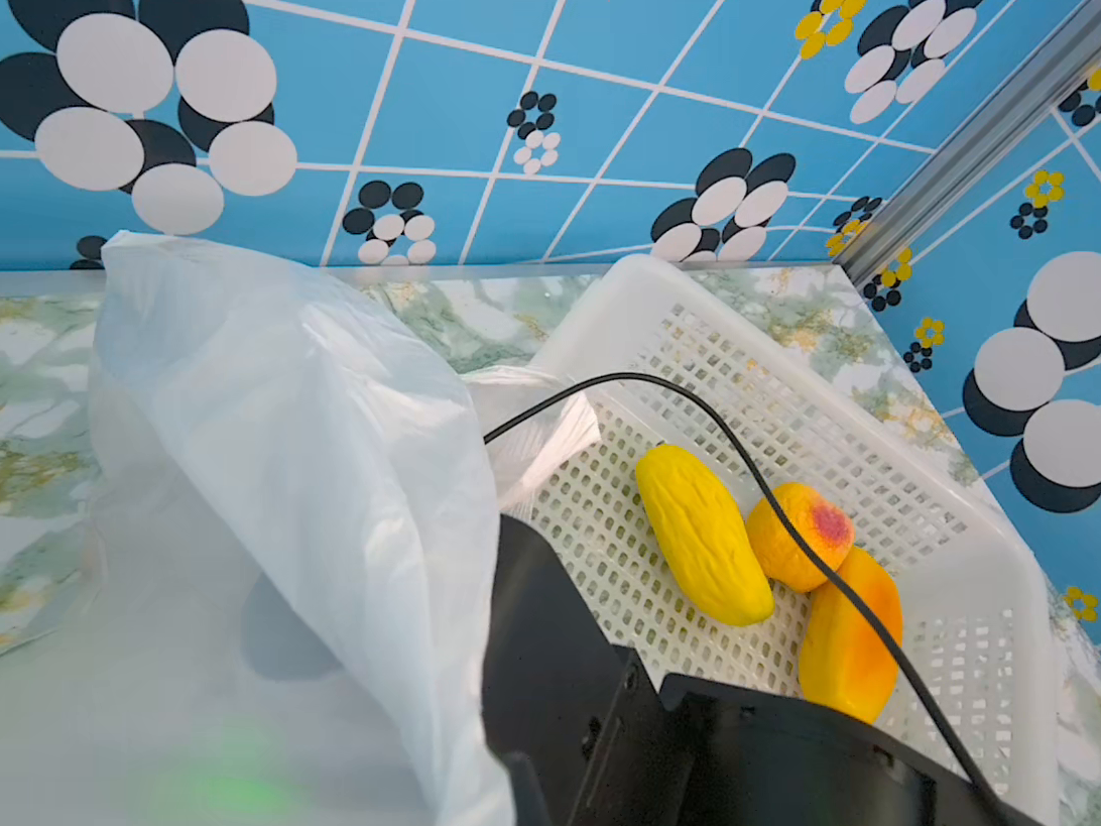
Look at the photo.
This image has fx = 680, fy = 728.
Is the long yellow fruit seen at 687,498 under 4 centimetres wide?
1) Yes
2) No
2) No

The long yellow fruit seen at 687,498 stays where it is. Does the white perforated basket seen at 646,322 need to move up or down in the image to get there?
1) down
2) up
1) down

